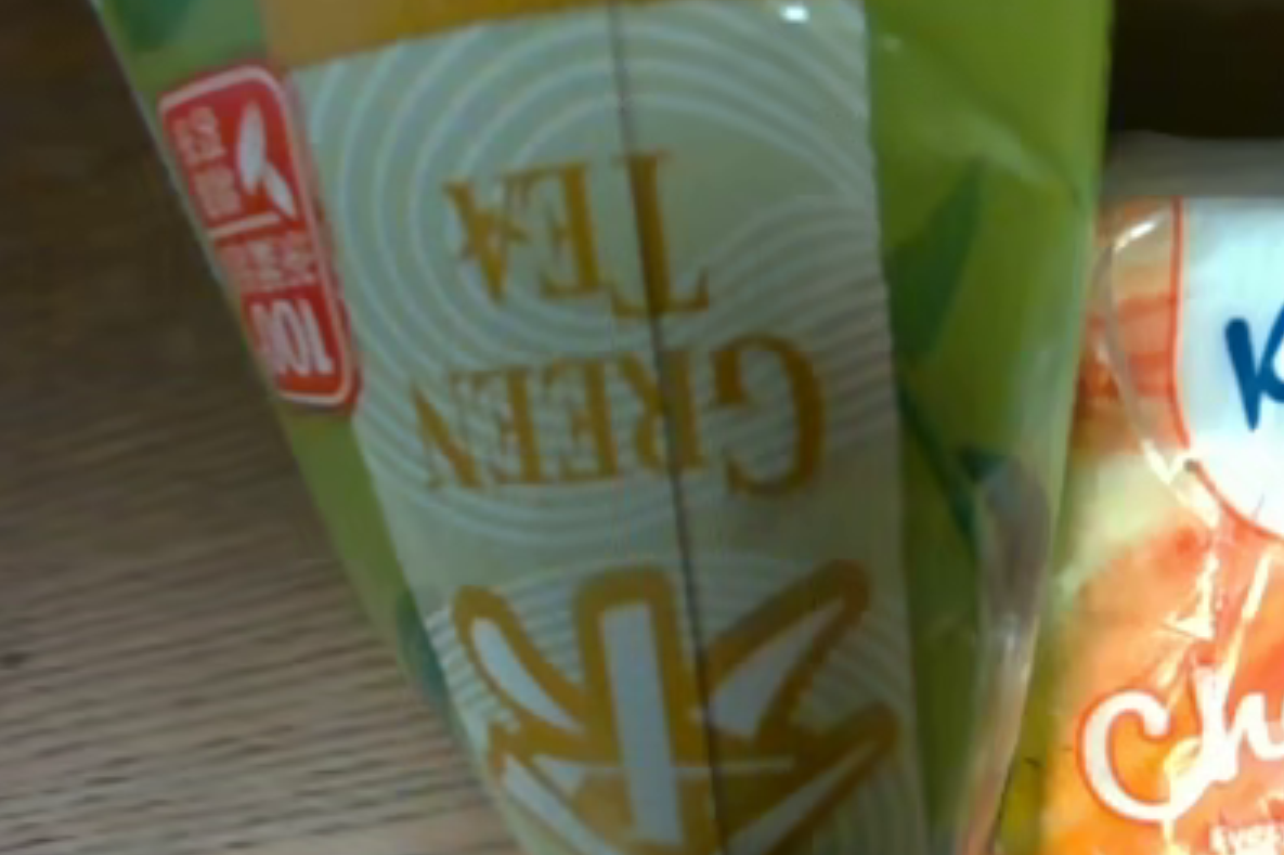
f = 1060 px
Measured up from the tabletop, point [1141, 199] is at 2.5 cm.
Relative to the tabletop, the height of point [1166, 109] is 0.0 cm.
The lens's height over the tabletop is 10.2 cm.
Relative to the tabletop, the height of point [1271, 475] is 2.7 cm.
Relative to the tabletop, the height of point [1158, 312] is 2.7 cm.
